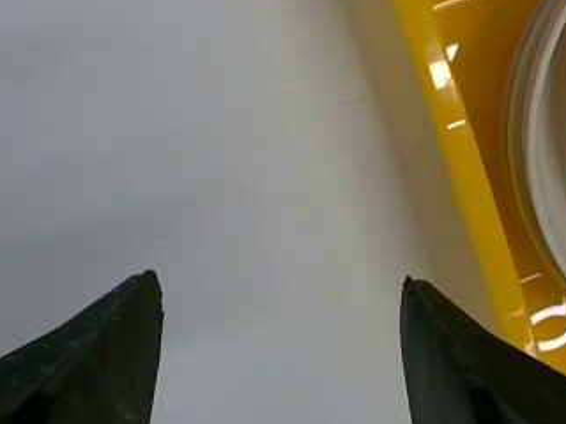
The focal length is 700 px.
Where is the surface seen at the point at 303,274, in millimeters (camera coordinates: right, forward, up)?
(10, 327, -29)

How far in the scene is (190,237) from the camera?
322 mm

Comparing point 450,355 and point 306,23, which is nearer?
point 450,355

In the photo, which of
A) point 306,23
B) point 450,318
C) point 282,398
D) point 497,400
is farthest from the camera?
point 282,398

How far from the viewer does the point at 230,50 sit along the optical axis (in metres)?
0.307

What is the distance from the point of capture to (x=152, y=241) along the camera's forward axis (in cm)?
32.3

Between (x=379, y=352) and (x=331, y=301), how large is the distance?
0.035 m

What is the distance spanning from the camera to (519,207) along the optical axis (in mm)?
285

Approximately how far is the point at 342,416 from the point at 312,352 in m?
0.037

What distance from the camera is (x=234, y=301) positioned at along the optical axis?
32.9cm

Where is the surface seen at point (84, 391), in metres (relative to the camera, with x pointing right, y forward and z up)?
(-0.028, 0.098, -0.025)

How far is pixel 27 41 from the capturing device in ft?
1.002

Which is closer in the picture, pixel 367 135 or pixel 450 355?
pixel 450 355

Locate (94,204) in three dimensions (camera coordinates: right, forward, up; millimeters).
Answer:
(-85, 319, 4)

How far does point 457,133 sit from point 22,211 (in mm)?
195

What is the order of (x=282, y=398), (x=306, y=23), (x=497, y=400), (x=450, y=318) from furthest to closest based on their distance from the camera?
1. (x=282, y=398)
2. (x=306, y=23)
3. (x=450, y=318)
4. (x=497, y=400)

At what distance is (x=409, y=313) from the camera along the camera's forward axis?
5.31 inches

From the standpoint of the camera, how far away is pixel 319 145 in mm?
316

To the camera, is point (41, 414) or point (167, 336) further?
point (167, 336)

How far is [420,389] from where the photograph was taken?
0.123 m

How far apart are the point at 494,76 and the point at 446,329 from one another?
227 mm

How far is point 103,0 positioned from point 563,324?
260 mm

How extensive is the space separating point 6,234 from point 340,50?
6.80 inches
